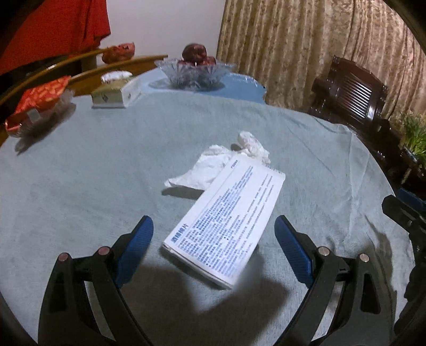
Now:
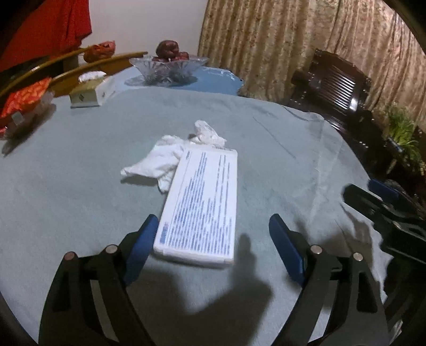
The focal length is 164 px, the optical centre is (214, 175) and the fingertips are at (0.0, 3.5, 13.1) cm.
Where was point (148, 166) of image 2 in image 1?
[197, 178]
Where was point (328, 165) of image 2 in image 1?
[358, 180]
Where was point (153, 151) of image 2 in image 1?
[200, 162]
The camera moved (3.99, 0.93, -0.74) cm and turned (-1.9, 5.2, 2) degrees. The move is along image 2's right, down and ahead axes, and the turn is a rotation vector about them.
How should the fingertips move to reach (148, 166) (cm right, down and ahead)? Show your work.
Same point in image 1: (197, 178)
Lens distortion: too large to triangulate
Estimated depth ≈ 16.1 cm
Right of the camera ≈ -6.9 cm
Down from the camera ≈ -0.9 cm
Offset = (right, down, depth) − fingertips = (-6.9, -0.9, 16.1) − (0.0, 3.5, 13.1) = (-6.9, -4.4, 3.0) cm
Would the fingertips close on that exact spot? no
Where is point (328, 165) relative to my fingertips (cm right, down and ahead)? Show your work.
Same point in image 1: (358, 180)
Lens distortion: too large to triangulate
Estimated depth ≈ 25.2 cm
Right of the camera ≈ 21.3 cm
Down from the camera ≈ -1.7 cm
Offset = (right, down, depth) − fingertips = (21.3, -1.7, 25.2) − (0.0, 3.5, 13.1) = (21.3, -5.2, 12.1) cm
Would the fingertips close on that exact spot? no
